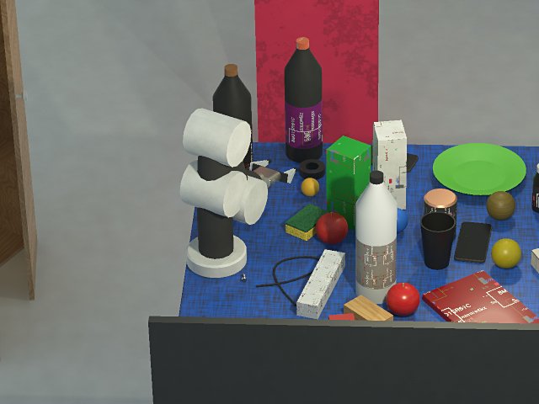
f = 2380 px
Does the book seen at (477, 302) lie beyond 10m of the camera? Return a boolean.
False

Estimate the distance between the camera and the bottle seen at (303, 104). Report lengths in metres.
5.54

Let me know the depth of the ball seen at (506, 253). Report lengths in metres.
5.23

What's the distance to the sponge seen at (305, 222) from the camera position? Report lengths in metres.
5.38

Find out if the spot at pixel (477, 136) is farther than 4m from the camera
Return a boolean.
True

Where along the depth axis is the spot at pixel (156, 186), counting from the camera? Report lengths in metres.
6.88

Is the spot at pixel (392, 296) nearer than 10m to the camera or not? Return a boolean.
True

